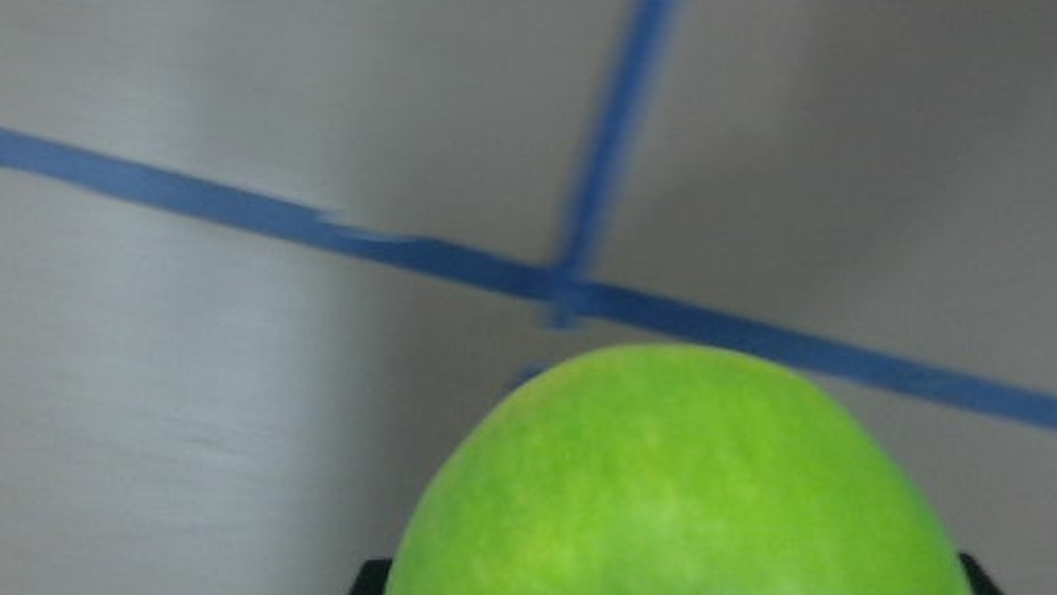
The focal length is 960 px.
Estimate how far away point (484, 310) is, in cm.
24.7
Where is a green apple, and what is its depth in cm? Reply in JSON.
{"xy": [667, 544], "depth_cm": 12.5}
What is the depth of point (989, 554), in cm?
27.4
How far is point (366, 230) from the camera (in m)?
0.240
